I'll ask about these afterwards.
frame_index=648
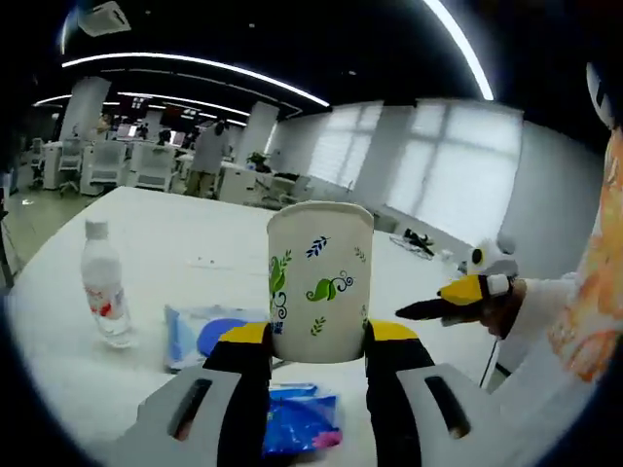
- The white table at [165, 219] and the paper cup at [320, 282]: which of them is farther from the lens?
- The white table
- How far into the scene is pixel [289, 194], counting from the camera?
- 3.51 m
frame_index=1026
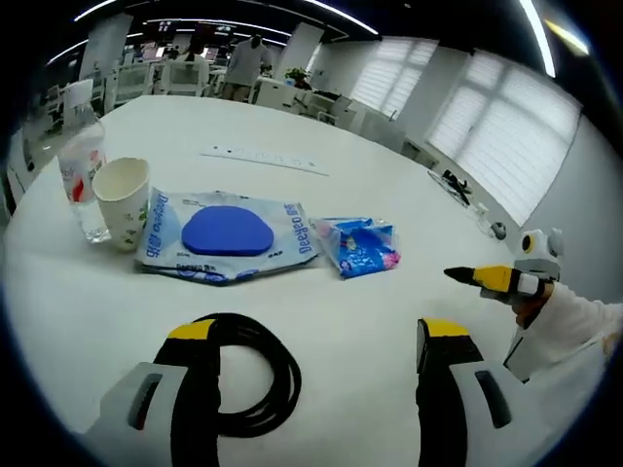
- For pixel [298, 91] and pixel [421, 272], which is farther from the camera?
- Pixel [298, 91]
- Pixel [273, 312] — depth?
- 0.19 m
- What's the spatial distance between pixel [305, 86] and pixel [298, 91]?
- 0.34 m
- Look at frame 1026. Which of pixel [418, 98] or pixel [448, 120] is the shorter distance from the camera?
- Pixel [448, 120]
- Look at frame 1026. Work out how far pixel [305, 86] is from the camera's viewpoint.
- 2.88 m
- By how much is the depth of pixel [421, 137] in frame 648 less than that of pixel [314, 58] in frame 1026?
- 1.95 m
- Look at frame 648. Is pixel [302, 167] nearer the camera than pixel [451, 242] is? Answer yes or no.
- No
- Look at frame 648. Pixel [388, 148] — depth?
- 2.97 m
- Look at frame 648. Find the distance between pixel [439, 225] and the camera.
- 2.20 m
